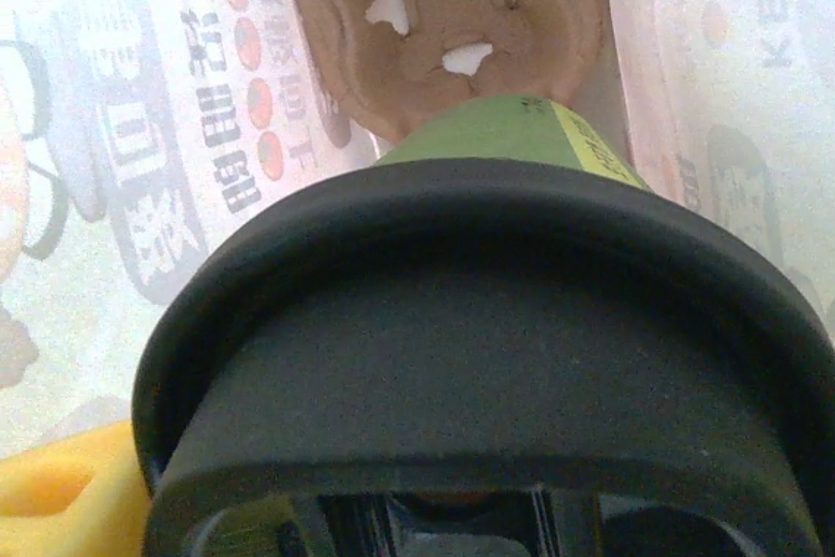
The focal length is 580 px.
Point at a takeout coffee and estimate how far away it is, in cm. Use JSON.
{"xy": [498, 345], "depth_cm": 5.0}
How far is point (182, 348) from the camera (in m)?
0.063
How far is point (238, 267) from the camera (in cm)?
5.9
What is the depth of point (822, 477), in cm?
6.9
